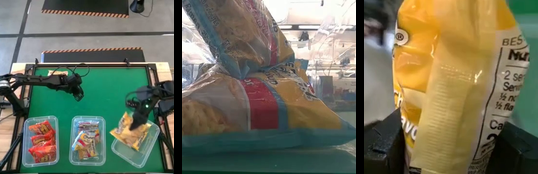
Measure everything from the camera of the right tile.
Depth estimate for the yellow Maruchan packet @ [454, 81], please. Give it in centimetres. 6.3 centimetres
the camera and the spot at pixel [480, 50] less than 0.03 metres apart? Nope
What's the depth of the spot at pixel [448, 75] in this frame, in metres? 0.063 metres
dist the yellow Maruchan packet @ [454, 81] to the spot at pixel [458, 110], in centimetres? 0.9 centimetres
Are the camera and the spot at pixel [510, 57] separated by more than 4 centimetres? Yep
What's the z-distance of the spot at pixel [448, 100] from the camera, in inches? 2.5 inches
